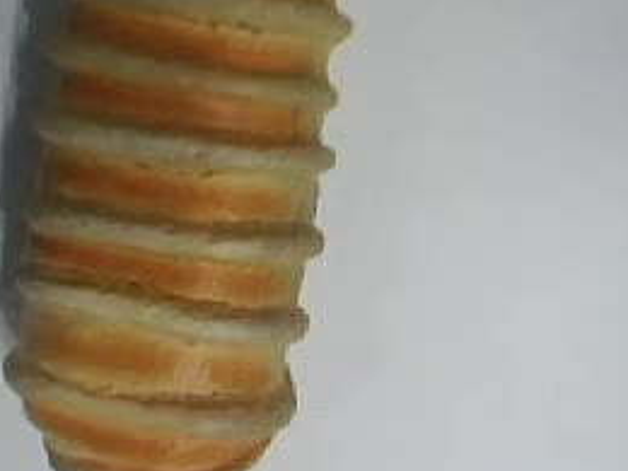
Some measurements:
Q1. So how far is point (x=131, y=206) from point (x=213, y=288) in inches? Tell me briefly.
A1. Looks like 0.8 in.

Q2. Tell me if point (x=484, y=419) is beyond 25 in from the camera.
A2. nope

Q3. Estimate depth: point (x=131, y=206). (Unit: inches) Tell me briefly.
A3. 8.5 in, roughly.

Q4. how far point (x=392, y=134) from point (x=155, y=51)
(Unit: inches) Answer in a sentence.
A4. That's roughly 2.4 in.

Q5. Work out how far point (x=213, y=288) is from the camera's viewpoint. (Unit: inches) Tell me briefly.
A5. 8.7 in, roughly.

